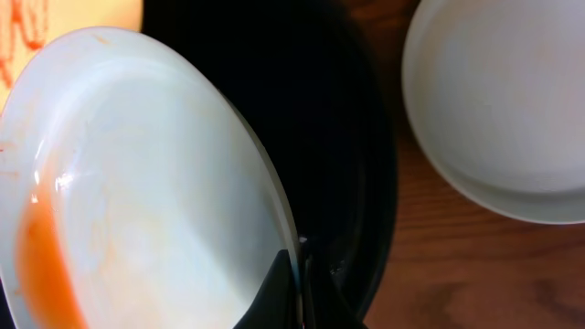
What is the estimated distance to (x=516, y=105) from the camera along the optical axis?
0.629 ft

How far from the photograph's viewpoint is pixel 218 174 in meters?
0.121

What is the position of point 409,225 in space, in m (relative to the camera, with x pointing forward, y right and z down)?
(0.203, 0.082, 0.043)

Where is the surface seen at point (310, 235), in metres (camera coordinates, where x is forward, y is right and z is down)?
(0.204, 0.014, 0.049)

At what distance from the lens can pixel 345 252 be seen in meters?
0.202

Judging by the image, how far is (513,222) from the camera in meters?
0.198

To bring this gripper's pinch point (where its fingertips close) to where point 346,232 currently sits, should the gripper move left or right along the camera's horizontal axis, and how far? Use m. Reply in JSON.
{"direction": "right", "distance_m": 0.039}

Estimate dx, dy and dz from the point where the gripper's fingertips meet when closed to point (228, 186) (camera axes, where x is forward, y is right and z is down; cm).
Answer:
(2.5, -2.5, -2.5)

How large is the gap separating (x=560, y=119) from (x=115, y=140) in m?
0.263

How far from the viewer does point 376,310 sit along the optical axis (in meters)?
0.206

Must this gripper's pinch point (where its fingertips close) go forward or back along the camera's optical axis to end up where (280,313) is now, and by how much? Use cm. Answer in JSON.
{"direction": "back", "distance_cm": 3.6}

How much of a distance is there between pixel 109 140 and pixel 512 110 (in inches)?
9.41

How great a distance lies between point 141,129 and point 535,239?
25.0cm

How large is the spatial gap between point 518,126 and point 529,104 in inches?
0.62

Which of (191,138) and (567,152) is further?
(567,152)

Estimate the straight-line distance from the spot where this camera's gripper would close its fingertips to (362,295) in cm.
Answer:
12.1

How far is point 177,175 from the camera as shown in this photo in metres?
0.128

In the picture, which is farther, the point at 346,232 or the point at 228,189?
the point at 346,232

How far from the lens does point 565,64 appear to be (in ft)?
0.620

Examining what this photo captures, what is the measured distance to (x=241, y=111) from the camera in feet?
0.671

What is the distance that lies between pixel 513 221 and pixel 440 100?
9.6 centimetres

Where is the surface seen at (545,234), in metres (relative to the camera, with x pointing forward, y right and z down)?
(0.197, 0.171, 0.048)

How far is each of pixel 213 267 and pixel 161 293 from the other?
0.114 feet

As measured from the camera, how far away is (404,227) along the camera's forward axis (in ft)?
0.667

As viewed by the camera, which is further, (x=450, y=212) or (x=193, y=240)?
(x=450, y=212)
